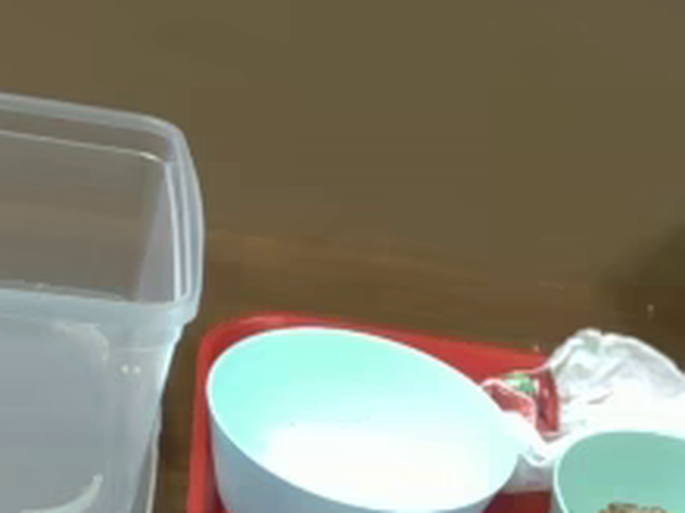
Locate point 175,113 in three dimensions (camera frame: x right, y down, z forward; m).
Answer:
(-0.098, -0.082, 0.592)

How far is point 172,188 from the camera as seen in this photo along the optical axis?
0.396m

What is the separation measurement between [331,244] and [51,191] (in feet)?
0.733

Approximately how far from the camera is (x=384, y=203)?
63.9cm

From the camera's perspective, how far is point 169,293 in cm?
33.4

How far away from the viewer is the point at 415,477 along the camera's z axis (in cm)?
40.1

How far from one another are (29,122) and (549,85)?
12.48 inches

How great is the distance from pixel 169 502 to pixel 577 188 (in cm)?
37.5

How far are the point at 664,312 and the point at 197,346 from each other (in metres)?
0.333

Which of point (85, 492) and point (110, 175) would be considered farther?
point (110, 175)

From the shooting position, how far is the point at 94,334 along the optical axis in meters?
0.297

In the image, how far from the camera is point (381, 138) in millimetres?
619

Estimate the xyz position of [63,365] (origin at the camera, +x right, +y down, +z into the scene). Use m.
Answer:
(-0.085, 0.033, 0.301)

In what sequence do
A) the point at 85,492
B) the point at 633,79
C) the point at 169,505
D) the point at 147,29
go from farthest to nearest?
the point at 633,79 → the point at 147,29 → the point at 169,505 → the point at 85,492

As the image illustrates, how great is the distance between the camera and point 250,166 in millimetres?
614

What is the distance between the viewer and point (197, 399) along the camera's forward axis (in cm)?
42.8

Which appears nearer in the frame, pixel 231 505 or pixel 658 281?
pixel 231 505

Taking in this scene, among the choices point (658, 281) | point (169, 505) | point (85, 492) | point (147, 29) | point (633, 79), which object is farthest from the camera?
point (658, 281)

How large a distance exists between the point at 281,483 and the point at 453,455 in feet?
0.309

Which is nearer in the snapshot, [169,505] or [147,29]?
[169,505]

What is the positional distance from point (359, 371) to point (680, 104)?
1.082ft

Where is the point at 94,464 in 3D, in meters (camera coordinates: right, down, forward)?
(-0.083, 0.070, 0.329)

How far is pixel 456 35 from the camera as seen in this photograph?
59.9 centimetres
